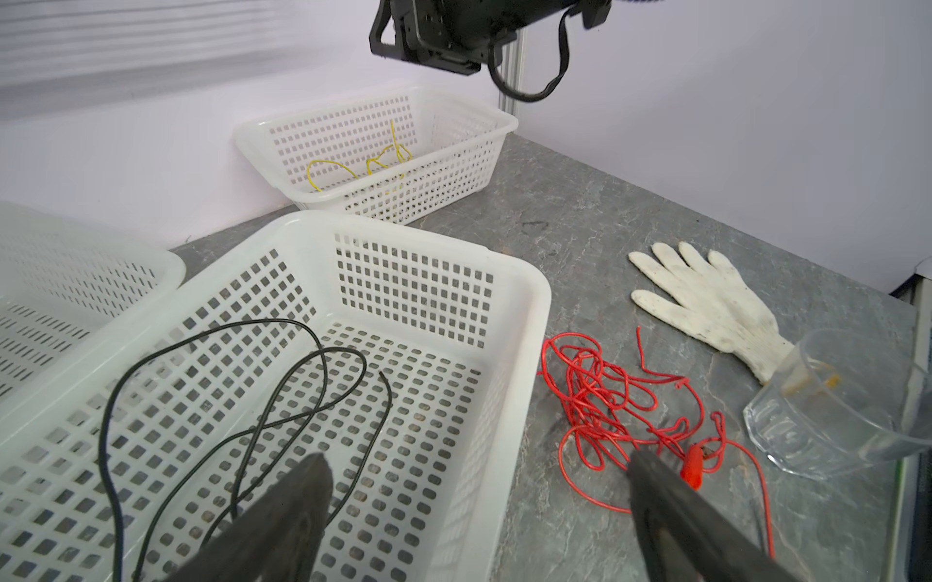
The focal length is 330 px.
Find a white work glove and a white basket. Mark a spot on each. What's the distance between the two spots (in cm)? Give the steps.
White work glove: at (720, 314), depth ≈ 37.0 cm
White basket: at (451, 130), depth ≈ 60.2 cm
Gap across the image ≈ 43.5 cm
Depth gap = 60.2 - 37.0 = 23.2 cm
Total distance = √(gap across the image² + depth gap²) = √(43.5² + 23.2²) = 49.3 cm
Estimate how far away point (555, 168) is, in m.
0.627
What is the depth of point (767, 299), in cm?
39.9
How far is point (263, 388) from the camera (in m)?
0.298
